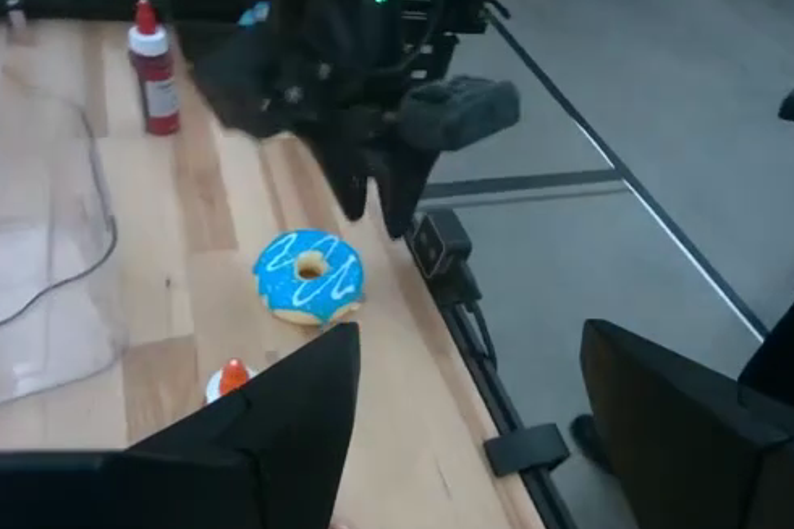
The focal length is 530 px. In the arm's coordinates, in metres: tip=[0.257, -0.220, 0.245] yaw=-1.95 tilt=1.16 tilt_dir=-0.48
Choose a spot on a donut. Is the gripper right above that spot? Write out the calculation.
Donut: pixel (306, 270)
Going straight down, the gripper lands: below the picture
Error right in the picture ≈ -0.058 m
Error up in the picture ≈ 0.221 m
Picture right, in the arm's axes = (cos(yaw), sin(yaw)) = (cos(-1.95), sin(-1.95)) = (-0.370, -0.929)
Picture up, in the arm's axes = (-sin(yaw), cos(yaw)) = (0.929, -0.370)
Move = error right × picture right + error up × picture up = -0.058 × (-0.370, -0.929) + 0.221 × (0.929, -0.370) = (0.227, -0.028) m
Goal = tip + move = (0.257, -0.220) + (0.227, -0.028) = (0.484, -0.248) m
Length of the move = √(0.227² + (-0.028)²) = 0.229 m
Lined up (within 0.02 m)? 0.229 ≥ 0.02, so no
